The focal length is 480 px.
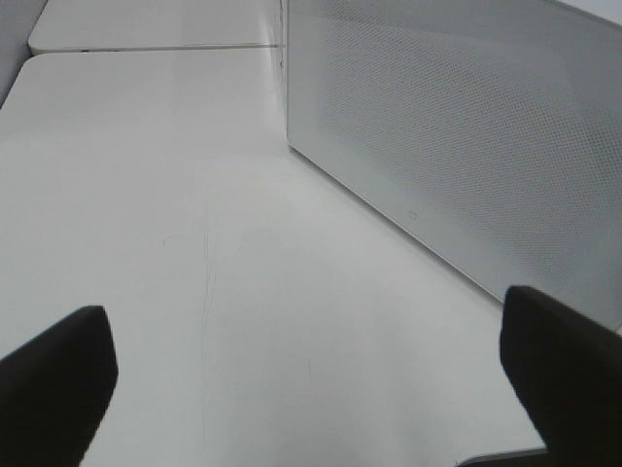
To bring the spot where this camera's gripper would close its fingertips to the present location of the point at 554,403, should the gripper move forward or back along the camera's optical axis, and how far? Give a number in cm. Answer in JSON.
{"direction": "back", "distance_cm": 2.0}

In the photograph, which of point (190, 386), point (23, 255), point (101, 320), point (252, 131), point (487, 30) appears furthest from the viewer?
point (252, 131)

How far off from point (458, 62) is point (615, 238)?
152mm

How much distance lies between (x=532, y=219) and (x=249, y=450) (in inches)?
10.27

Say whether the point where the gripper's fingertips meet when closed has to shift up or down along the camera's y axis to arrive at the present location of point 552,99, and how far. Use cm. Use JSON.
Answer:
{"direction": "up", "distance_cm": 10.0}

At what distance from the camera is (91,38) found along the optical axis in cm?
70.4

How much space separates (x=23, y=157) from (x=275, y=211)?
0.956 feet

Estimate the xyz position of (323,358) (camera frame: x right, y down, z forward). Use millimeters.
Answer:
(11, 119, 390)

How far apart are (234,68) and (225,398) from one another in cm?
45.8

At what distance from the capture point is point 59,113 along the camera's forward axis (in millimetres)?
590

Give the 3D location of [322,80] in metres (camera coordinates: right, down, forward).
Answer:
(0.012, -0.123, 0.447)

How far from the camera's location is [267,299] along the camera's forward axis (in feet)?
1.396

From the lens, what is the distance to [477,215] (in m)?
0.387

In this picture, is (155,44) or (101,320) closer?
(101,320)

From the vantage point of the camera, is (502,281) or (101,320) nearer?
(101,320)

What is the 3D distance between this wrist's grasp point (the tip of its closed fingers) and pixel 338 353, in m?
0.286

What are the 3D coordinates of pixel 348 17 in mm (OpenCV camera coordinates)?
(31, -155, 384)

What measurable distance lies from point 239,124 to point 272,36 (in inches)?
8.42

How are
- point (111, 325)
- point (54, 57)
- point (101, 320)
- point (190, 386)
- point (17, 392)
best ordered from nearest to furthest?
point (17, 392) < point (101, 320) < point (190, 386) < point (111, 325) < point (54, 57)

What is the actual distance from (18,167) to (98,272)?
0.601 feet

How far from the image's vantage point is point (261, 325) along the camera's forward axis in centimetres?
40.8

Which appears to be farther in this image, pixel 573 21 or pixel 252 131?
pixel 252 131

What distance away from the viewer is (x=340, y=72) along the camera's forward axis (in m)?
0.421

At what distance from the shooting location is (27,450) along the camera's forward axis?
0.086 meters

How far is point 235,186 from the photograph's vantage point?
517 millimetres

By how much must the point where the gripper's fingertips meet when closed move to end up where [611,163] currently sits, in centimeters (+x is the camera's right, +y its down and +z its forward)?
(17.8, -6.0, 16.4)

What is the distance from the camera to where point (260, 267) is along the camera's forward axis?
44.8cm
